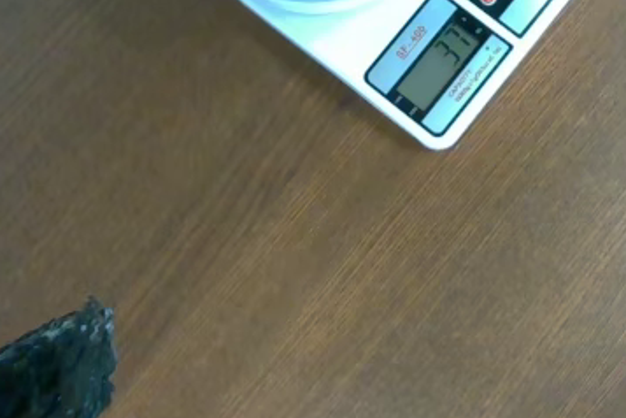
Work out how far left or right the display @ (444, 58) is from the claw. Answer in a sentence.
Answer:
Laterally, the display @ (444, 58) lies away from the gripper tips by 3.3 cm to the right.
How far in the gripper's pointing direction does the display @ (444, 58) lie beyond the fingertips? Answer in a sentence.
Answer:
The display @ (444, 58) lies ahead of the gripper tips, along the gripper axis, by 23.9 cm.
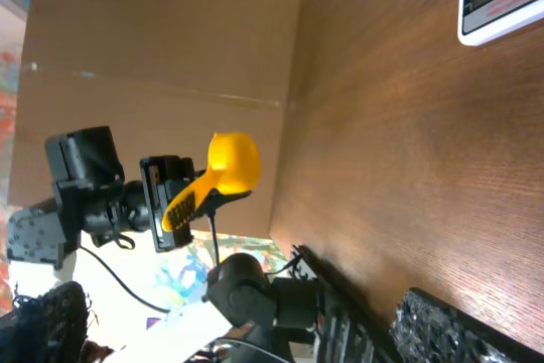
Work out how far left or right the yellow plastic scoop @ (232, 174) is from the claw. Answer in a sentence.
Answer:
Laterally, the yellow plastic scoop @ (232, 174) lies away from the gripper tips by 1.5 cm to the left.
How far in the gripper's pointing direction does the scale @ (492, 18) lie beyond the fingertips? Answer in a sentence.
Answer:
The scale @ (492, 18) lies ahead of the gripper tips, along the gripper axis, by 17.0 cm.
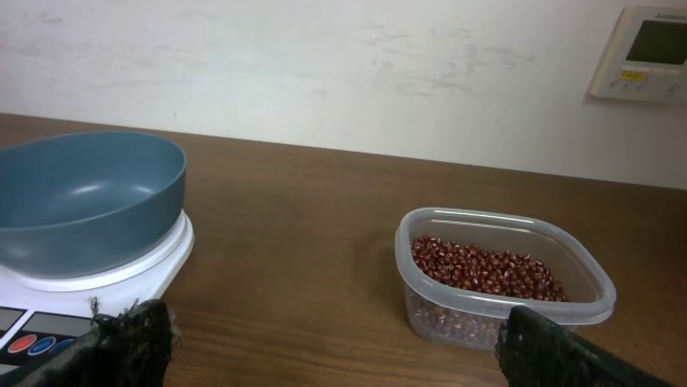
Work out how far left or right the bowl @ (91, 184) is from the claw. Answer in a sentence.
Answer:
Laterally, the bowl @ (91, 184) lies away from the gripper tips by 25.7 cm to the left.
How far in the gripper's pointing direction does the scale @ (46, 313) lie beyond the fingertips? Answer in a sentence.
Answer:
The scale @ (46, 313) lies ahead of the gripper tips, along the gripper axis, by 12.5 cm.
